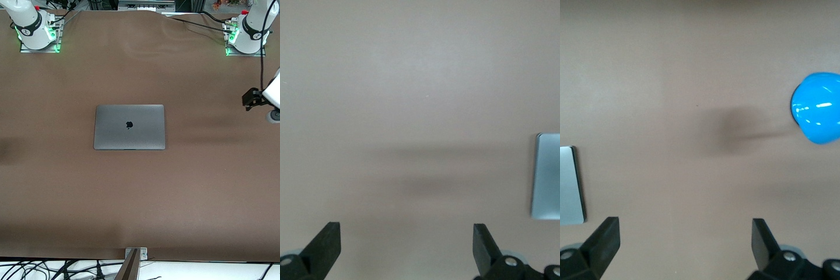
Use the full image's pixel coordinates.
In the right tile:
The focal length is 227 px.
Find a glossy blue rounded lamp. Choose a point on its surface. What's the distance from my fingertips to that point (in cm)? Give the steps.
Where the fingertips would meet: at (687, 222), depth ≈ 16.4 cm
Glossy blue rounded lamp: at (826, 114), depth ≈ 33.7 cm
Forward = object depth - fingertip depth = 33.7 - 16.4 = 17.3 cm
Right of the fingertips ≈ 19.7 cm
Down from the fingertips ≈ -10.0 cm
Total distance = √(forward² + right² + down²) = √(17.3² + 19.7² + (-10.0)²) = 28.1 cm
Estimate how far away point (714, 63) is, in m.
0.564
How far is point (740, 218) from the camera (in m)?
0.612
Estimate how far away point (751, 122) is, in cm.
58.2
